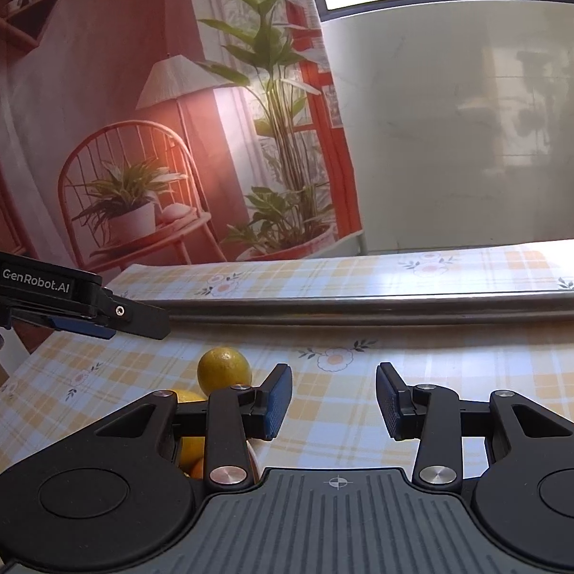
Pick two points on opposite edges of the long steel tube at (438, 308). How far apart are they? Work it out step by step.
Actual size ≈ 2.6 cm
Opposite edges: (438, 294), (439, 324)
Size in pixels = √((439 − 438)² + (324 − 294)²) = 30 px
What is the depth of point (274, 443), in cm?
24.0
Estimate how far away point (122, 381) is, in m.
0.331
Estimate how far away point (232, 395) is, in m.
0.095
